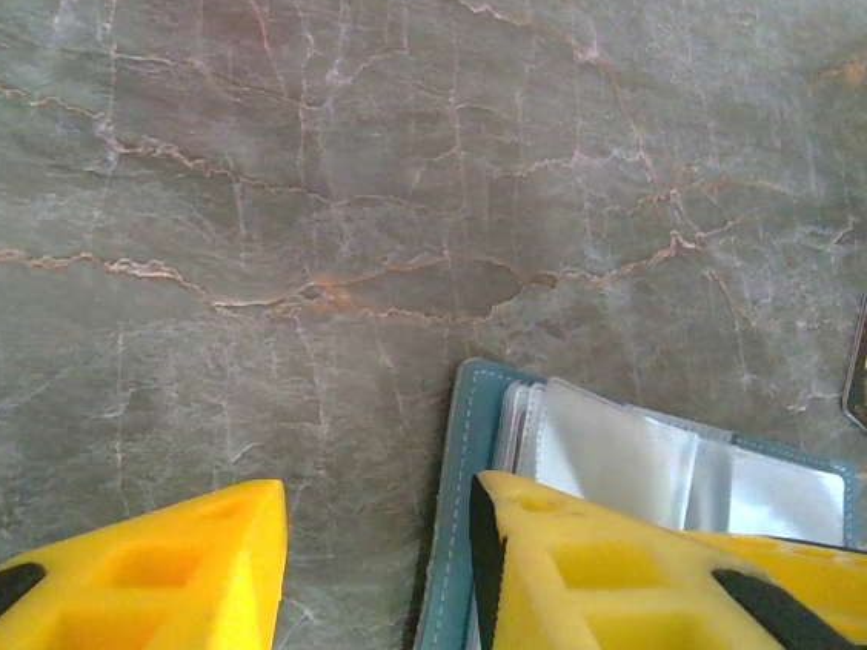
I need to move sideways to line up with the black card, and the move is 17.9 cm to the right.
